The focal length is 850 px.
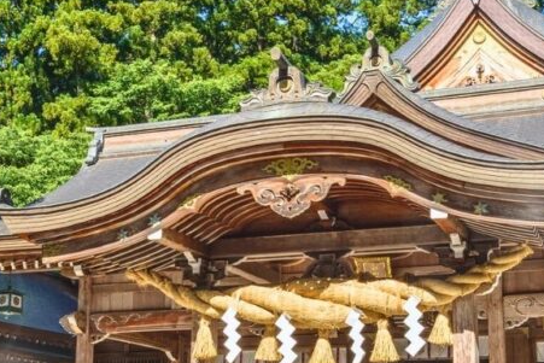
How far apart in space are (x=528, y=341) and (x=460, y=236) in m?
5.55

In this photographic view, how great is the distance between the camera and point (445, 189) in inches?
334

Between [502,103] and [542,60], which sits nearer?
[502,103]

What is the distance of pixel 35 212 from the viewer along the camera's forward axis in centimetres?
1023

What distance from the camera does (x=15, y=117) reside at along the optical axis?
29.4 metres

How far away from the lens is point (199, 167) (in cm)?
924

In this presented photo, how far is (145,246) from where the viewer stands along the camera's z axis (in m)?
10.1

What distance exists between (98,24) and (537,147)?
24042 millimetres

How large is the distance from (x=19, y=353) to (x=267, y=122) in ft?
40.0

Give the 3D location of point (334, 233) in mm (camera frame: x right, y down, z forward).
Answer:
(749, 619, 10070)

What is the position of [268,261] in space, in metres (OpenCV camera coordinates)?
(-0.04, 1.05, 11.13)

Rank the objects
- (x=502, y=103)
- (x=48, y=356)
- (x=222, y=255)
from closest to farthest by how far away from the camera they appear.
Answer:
(x=222, y=255), (x=502, y=103), (x=48, y=356)

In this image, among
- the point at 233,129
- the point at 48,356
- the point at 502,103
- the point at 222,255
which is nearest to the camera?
the point at 233,129

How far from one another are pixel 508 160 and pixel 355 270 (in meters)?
2.61

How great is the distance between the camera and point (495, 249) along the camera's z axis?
369 inches

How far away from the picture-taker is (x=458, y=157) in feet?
26.8

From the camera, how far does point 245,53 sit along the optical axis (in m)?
32.0

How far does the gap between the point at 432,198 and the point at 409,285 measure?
126cm

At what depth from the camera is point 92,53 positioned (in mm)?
29997

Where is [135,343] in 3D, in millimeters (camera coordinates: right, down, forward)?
(-2499, 2985, 15723)

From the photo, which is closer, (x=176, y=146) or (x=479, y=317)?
(x=176, y=146)

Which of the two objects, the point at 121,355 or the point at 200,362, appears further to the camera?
the point at 121,355

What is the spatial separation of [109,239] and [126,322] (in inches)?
123
